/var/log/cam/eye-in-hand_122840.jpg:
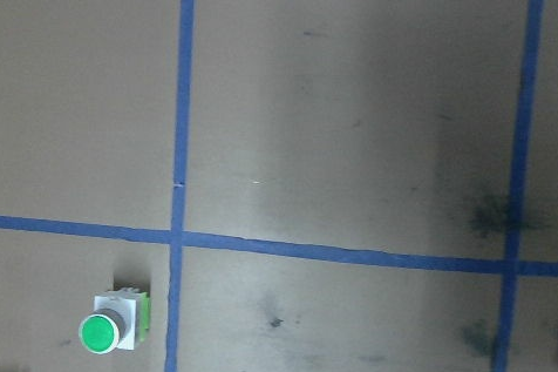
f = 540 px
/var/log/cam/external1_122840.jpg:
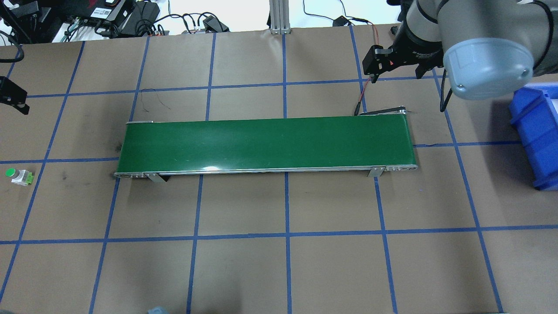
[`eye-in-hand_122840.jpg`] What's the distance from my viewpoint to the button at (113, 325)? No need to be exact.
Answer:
14 inches.
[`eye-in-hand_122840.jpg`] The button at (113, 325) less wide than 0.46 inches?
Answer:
Nope.
